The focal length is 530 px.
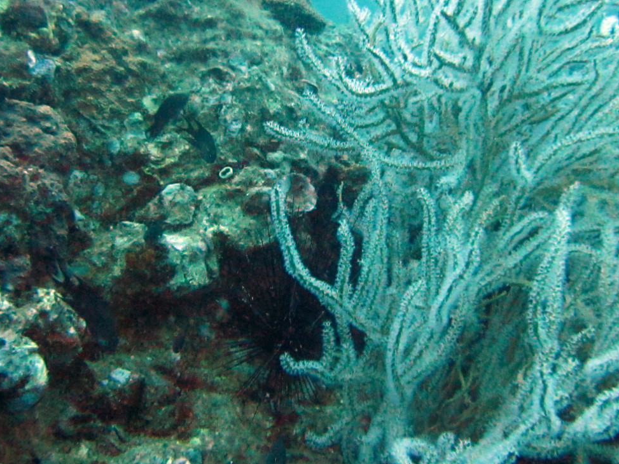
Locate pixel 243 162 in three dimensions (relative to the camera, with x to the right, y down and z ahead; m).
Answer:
(-0.37, -0.41, 3.05)

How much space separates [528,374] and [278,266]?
1.24 m

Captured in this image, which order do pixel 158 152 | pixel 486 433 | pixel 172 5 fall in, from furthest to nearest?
pixel 172 5, pixel 158 152, pixel 486 433

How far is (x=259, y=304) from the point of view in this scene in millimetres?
2648

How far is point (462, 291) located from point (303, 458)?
3.84ft

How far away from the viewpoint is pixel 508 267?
217 centimetres

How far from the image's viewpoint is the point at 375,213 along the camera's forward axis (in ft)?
7.87

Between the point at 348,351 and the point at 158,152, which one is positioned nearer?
the point at 348,351

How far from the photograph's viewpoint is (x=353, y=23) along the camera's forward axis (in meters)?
3.37

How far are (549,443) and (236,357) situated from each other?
1446 mm

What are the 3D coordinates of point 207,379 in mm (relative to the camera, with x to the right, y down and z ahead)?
(-495, 701, 2679)

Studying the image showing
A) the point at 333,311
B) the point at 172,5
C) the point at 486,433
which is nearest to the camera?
the point at 486,433

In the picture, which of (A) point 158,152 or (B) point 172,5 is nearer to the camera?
(A) point 158,152

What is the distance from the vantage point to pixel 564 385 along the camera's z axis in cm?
174

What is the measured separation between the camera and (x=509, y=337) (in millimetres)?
2415

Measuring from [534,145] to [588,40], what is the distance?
600 millimetres

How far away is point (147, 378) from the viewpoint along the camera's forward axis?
101 inches

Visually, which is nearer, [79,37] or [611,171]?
[611,171]

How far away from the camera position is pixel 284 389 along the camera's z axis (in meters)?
2.69

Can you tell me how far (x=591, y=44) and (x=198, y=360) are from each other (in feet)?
7.91

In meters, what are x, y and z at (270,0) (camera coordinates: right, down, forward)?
(-0.37, -2.21, 4.87)

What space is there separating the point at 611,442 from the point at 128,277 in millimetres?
2235

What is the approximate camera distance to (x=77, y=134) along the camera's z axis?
9.90ft
